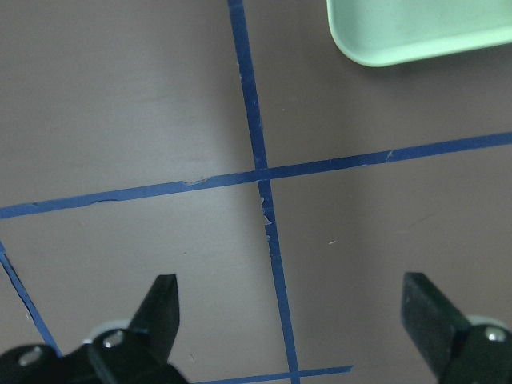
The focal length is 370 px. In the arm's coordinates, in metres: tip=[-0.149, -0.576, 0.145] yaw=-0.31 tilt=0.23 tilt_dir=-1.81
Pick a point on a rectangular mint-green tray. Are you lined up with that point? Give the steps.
Rectangular mint-green tray: pixel (378, 32)
Spot straight below the gripper: (277, 160)
Error right in the image: about 0.067 m
Error up in the image: about 0.091 m
Image right, in the arm's axes = (cos(yaw), sin(yaw)) = (cos(-0.31), sin(-0.31)) = (0.952, -0.305)
Image up, in the arm's axes = (-sin(yaw), cos(yaw)) = (0.305, 0.952)
Move = error right * image right + error up * image up = 0.067 * (0.952, -0.305) + 0.091 * (0.305, 0.952) = (0.092, 0.066) m
New position = tip + move = (-0.149, -0.576) + (0.092, 0.066) = (-0.057, -0.510) m
Length of the move = sqrt(0.092^2 + 0.066^2) = 0.113 m
Lined up (within 0.02 m)? 0.113 >= 0.02, so no
